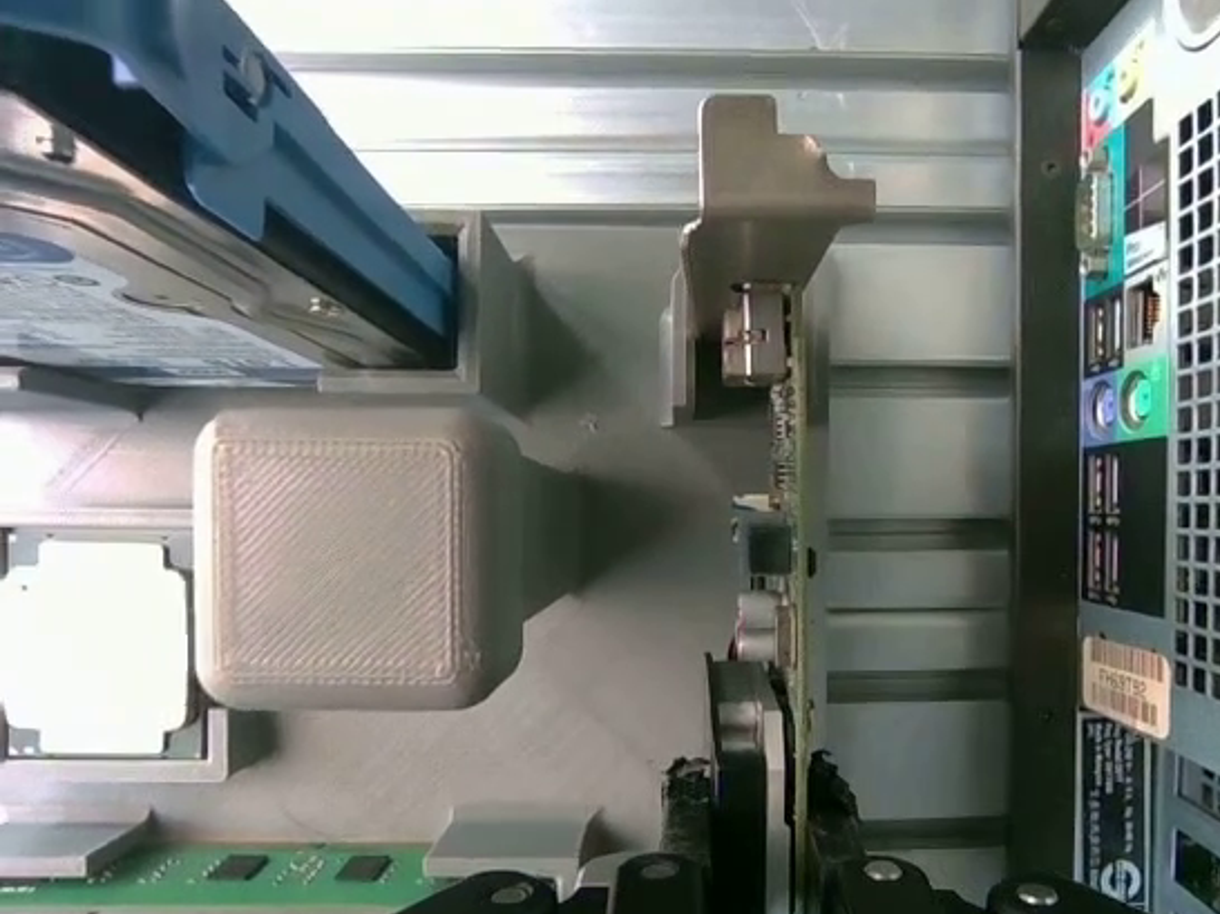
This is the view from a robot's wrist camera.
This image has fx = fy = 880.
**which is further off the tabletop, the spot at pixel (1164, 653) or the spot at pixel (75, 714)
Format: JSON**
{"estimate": "spot at pixel (1164, 653)"}

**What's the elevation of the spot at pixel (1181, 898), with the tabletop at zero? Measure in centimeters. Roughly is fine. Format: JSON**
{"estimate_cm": 2}

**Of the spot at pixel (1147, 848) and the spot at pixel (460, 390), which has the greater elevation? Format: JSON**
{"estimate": "spot at pixel (460, 390)"}

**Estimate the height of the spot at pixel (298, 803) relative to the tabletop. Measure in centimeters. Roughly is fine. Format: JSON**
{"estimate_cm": 0}

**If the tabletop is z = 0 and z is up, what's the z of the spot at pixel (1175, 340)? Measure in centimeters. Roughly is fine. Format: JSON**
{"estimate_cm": 6}

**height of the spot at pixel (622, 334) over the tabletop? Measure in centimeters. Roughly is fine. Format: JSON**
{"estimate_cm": 0}

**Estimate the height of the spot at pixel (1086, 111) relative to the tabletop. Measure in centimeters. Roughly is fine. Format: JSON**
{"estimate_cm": 2}

